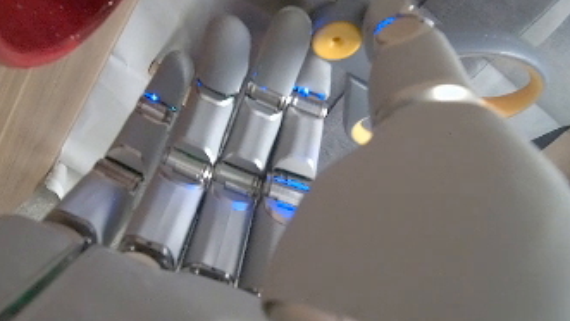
In this image, the depth of the surface at column 61, row 21 is roughly 0.138 metres.
The straight-line distance between the surface at column 565, row 75 and the surface at column 159, row 16 is 0.454 metres.
The surface at column 97, row 47 lies at roughly 0.421 metres from the camera.
Comparing how far the surface at column 159, row 16 and the surface at column 565, row 75 are from the camera, the nearer is the surface at column 565, row 75.
